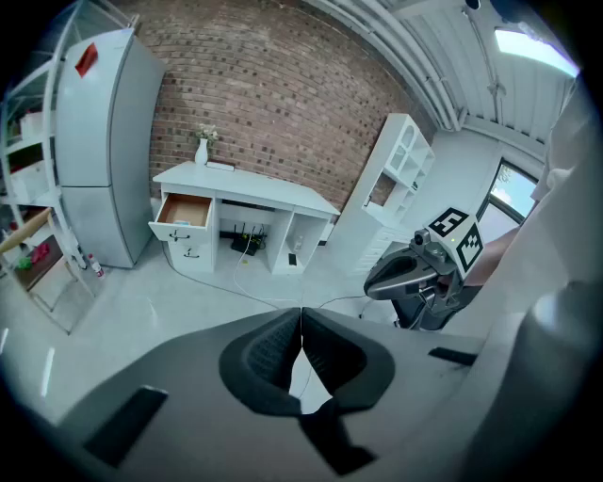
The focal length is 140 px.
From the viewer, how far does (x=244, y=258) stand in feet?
4.934

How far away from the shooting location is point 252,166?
1347 mm

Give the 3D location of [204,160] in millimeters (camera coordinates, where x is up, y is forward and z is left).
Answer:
(713, 1049, 888)

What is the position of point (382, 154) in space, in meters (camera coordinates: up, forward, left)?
(1.052, 1.497, -0.990)

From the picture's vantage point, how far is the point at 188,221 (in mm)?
817

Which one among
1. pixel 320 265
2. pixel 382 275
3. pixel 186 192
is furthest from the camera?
pixel 320 265

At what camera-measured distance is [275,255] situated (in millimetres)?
1399

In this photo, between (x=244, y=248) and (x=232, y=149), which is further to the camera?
(x=244, y=248)

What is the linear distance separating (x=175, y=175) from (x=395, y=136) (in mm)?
2190

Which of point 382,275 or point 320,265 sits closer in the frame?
point 382,275

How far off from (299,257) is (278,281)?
399mm

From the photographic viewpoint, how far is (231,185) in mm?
874

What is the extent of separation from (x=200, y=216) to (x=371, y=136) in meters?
2.142

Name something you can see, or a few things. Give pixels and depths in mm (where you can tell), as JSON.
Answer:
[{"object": "grey fridge", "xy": [105, 150]}, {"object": "open drawer", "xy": [186, 212], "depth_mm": 832}]

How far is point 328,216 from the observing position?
48.57 inches

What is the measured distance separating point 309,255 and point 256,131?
4.524 ft

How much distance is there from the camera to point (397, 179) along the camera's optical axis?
180.6 cm

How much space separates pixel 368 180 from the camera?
5.549 ft
